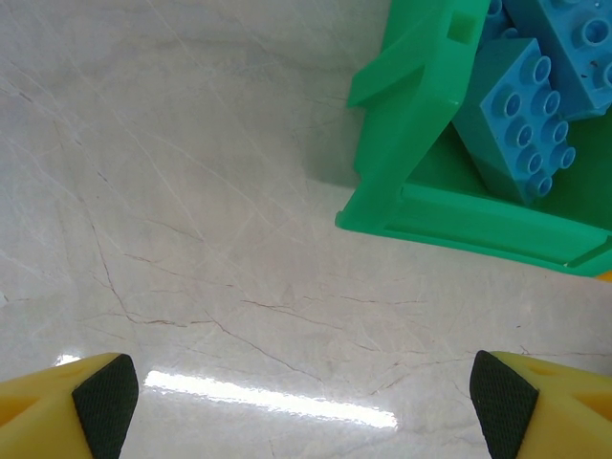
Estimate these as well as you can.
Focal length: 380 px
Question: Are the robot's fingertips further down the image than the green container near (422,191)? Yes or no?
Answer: Yes.

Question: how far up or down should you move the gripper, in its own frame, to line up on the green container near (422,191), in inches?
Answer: 1.1 inches up.

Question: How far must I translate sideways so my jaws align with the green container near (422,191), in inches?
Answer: 1.6 inches right.

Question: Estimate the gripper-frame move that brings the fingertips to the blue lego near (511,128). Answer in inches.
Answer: 3.1 inches right, 1.8 inches up, 2.9 inches forward.

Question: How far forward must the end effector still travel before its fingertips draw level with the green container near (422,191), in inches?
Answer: 2.1 inches.

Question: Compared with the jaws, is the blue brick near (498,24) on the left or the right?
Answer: Right.

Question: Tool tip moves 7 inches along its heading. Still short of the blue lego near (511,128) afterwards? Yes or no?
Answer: No.

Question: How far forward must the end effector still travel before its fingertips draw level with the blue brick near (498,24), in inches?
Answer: 3.9 inches.

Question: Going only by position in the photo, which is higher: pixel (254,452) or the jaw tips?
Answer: The jaw tips.

